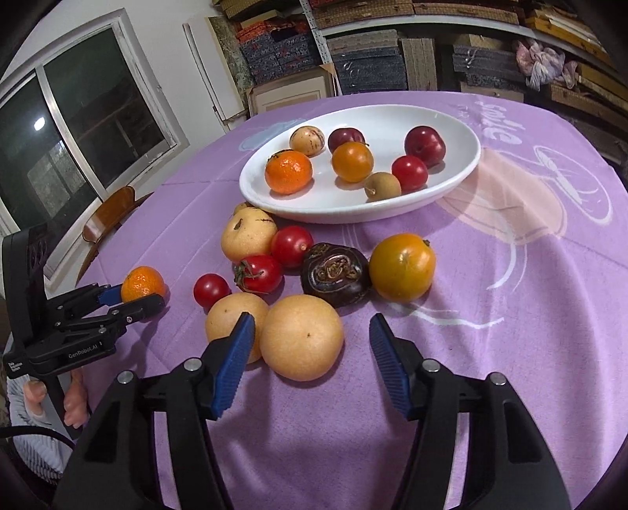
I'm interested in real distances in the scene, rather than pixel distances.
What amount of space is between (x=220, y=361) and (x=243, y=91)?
1.802 metres

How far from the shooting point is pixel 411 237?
0.400 ft

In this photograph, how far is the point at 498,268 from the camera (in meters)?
0.125

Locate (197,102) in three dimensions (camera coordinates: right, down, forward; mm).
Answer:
(-707, -968, 1137)

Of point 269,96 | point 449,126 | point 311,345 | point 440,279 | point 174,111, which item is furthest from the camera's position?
point 269,96

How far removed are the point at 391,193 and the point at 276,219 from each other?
0.101 meters

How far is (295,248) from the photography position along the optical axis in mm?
161

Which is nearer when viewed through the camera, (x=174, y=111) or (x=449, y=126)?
(x=449, y=126)

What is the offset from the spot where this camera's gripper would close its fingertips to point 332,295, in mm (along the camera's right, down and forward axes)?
(11, -16, 4)

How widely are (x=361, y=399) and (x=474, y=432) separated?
2.66 inches

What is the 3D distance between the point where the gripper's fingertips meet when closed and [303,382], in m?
0.034

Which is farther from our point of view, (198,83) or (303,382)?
(198,83)

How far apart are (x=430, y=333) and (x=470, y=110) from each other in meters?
0.440

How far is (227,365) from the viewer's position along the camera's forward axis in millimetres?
75

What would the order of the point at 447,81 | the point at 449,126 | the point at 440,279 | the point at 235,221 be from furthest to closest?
1. the point at 447,81
2. the point at 449,126
3. the point at 235,221
4. the point at 440,279

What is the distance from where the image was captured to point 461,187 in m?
0.184

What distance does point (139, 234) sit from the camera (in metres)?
0.343

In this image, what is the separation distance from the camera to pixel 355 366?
0.119 meters

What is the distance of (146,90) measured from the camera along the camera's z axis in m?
0.893

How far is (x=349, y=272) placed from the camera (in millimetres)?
137

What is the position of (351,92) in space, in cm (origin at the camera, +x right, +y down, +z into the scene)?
(23.1, -95.9, 114.2)

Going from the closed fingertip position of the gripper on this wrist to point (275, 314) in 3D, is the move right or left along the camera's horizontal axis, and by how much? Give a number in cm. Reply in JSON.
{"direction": "left", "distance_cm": 1.8}

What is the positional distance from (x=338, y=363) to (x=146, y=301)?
0.534 ft

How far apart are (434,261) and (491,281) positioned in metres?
0.051

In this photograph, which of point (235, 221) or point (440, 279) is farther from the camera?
point (235, 221)

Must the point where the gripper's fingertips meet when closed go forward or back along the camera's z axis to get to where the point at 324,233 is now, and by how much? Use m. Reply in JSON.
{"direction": "forward", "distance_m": 0.066}

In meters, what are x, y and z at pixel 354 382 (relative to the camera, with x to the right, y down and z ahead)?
(0.023, 0.065, 0.114)
